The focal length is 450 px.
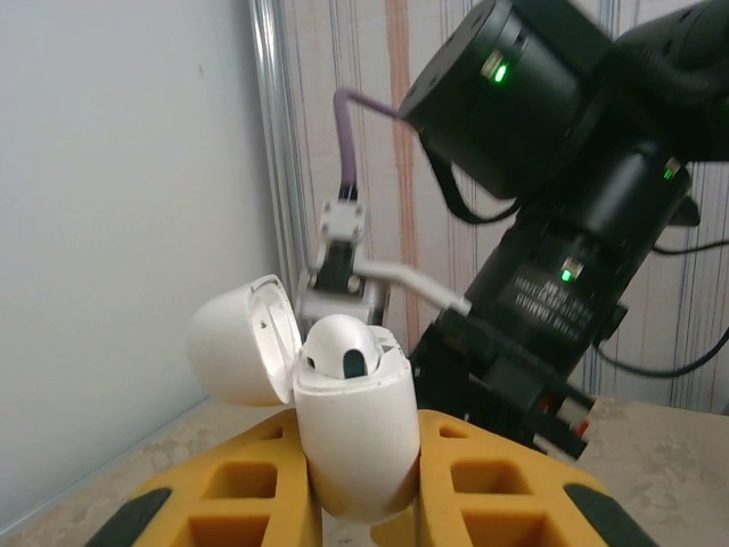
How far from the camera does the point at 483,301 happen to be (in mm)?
187

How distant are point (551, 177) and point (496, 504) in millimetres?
143

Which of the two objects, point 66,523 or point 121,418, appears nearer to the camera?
point 66,523

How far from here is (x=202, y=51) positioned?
0.761 m

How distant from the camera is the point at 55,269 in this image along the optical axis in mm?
577

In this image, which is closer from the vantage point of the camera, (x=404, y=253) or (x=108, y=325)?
(x=108, y=325)

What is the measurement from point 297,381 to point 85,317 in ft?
2.171

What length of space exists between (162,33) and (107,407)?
58.0 cm

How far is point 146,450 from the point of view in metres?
0.589

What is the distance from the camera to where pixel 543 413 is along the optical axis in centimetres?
15.7

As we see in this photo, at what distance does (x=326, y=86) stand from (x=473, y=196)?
330 mm

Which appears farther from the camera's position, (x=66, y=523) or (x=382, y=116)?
(x=382, y=116)

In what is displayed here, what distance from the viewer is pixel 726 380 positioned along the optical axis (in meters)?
0.611

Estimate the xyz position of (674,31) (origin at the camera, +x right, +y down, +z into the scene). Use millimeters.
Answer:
(130, -98, 181)

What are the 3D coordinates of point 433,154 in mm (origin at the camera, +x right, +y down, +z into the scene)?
(32, -50, 191)

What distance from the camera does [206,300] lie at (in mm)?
805

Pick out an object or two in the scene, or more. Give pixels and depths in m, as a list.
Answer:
- open charging case (355,427): 0.066 m

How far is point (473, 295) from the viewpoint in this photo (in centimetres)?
19.4
